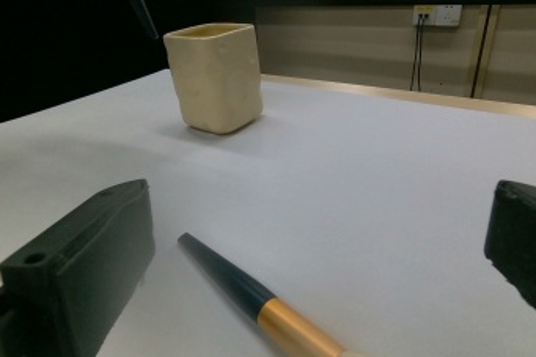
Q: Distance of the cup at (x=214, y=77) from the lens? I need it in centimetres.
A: Roughly 35.2 cm from the viewpoint.
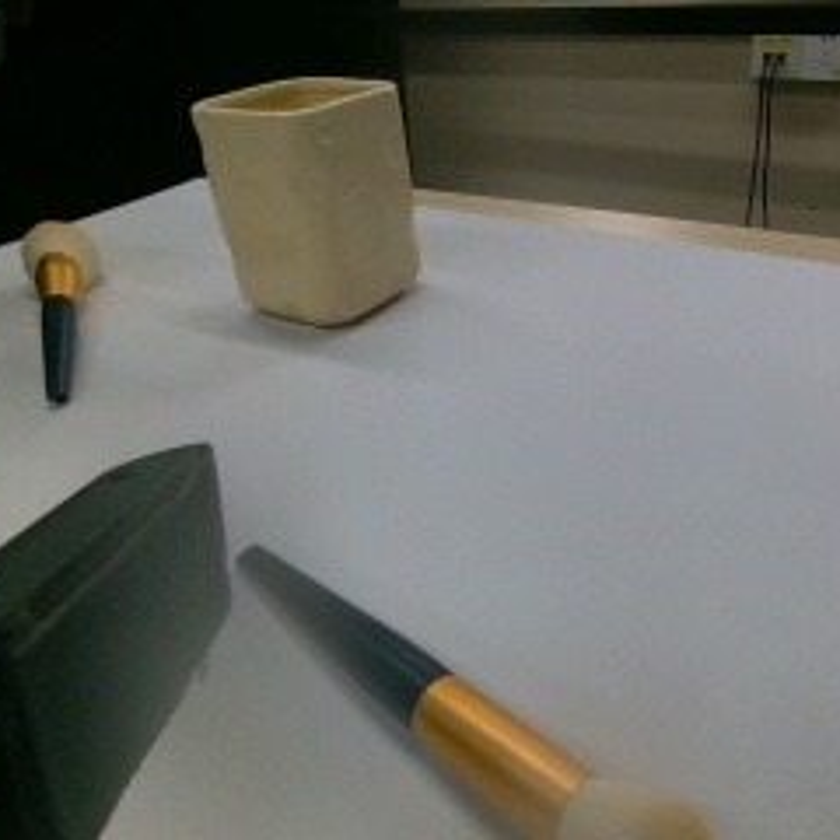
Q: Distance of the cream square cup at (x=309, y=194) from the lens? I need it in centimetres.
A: Roughly 35.1 cm from the viewpoint.
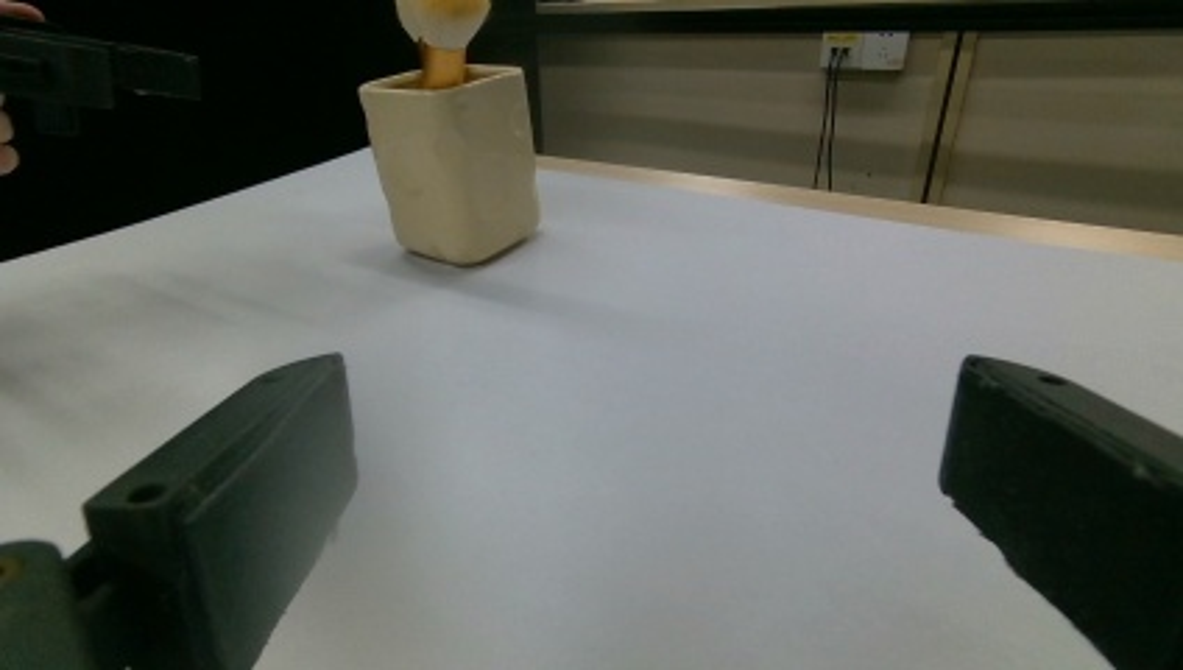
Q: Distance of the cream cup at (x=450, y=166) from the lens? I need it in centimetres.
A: Roughly 34.8 cm from the viewpoint.
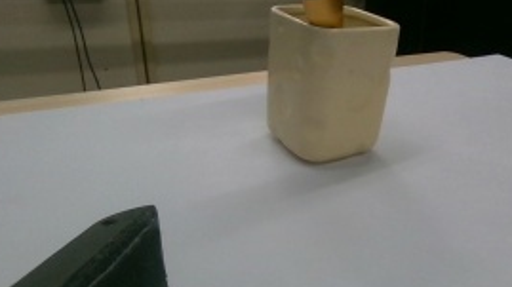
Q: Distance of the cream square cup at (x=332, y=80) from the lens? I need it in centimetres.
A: Roughly 29.6 cm from the viewpoint.
